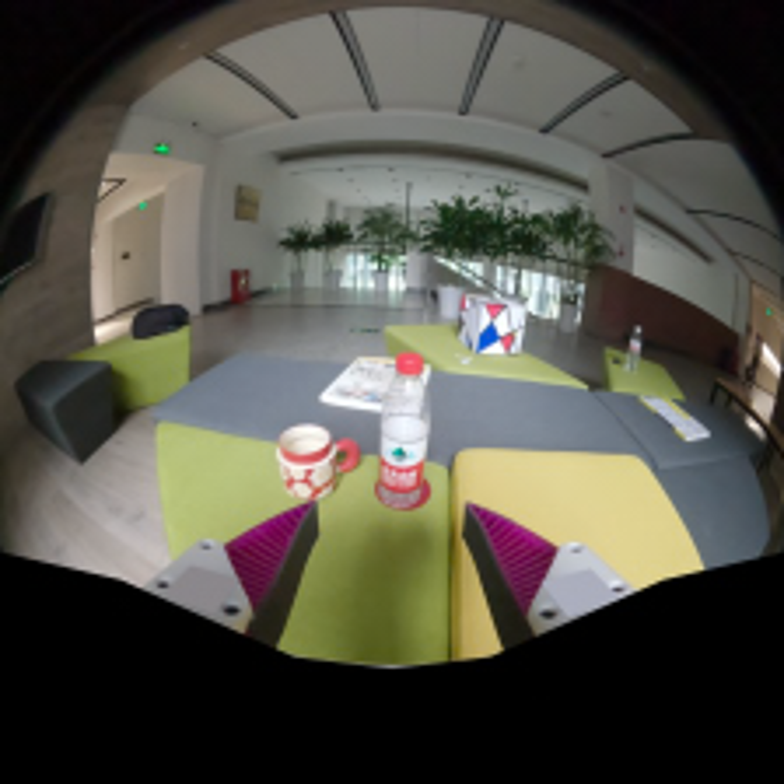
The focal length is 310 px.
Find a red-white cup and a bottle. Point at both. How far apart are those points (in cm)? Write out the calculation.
Red-white cup: pixel (309, 463), depth ≈ 41.1 cm
Bottle: pixel (400, 484), depth ≈ 41.3 cm
Difference in the image plane ≈ 13.1 cm
Depth difference = 41.3 − 41.1 = 0.2 cm
Distance = √(difference in the image plane² + depth difference²) = √(13.1² + 0.2²) = 13.1 cm
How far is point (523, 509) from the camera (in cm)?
39.0
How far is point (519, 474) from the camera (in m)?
0.462
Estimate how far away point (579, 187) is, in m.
4.404
